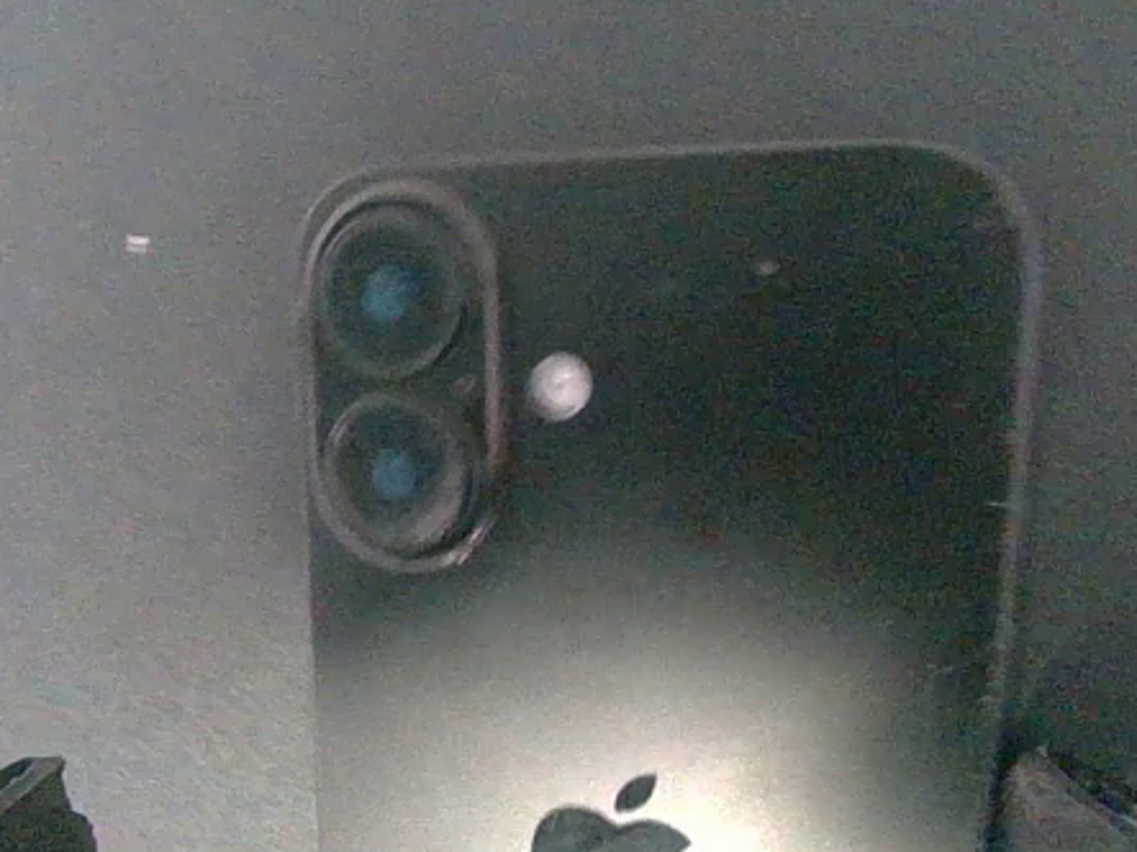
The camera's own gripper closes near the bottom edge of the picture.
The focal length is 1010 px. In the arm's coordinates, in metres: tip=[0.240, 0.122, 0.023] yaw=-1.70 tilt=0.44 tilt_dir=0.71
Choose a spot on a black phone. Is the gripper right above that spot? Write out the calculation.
Black phone: pixel (668, 419)
Where the gripper would land: (582, 751)
Gap right in the picture ~ 0.008 m
Gap up in the picture ~ 0.036 m
Picture right, in the arm's axes = (cos(yaw), sin(yaw)) = (cos(-1.70), sin(-1.70)) = (-0.129, -0.992)
Picture up, in the arm's axes = (-sin(yaw), cos(yaw)) = (0.992, -0.129)
Move = gap right * picture right + gap up * picture up = 0.008 * (-0.129, -0.992) + 0.036 * (0.992, -0.129) = (0.035, -0.013) m
Target = tip + move = (0.240, 0.122) + (0.035, -0.013) = (0.275, 0.109) m
Distance to move = sqrt(0.035**2 + (-0.013)**2) = 0.037 m
Lined up (within 0.02 m)? 0.037 >= 0.02, so no
